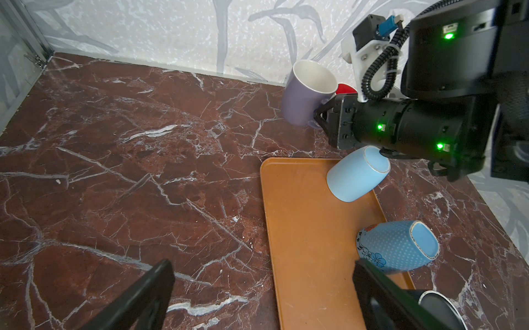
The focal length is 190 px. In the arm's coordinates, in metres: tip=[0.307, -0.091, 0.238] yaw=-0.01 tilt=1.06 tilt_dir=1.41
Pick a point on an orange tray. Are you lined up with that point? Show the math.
Orange tray: pixel (300, 228)
Spot straight below the gripper: (221, 286)
Gap right in the picture ≈ 0.138 m
Gap up in the picture ≈ 0.087 m
Picture right, in the arm's axes = (cos(yaw), sin(yaw)) = (cos(-0.01), sin(-0.01)) = (1.000, -0.010)
Picture up, in the arm's axes = (-sin(yaw), cos(yaw)) = (0.010, 1.000)
Move = gap right × picture right + gap up × picture up = 0.138 × (1.000, -0.010) + 0.087 × (0.010, 1.000) = (0.139, 0.086) m
New position = tip + move = (0.307, -0.091) + (0.139, 0.086) = (0.446, -0.005) m
Distance to move = √(0.139² + 0.086²) = 0.163 m
Lined up (within 0.02 m)? 0.163 ≥ 0.02, so no
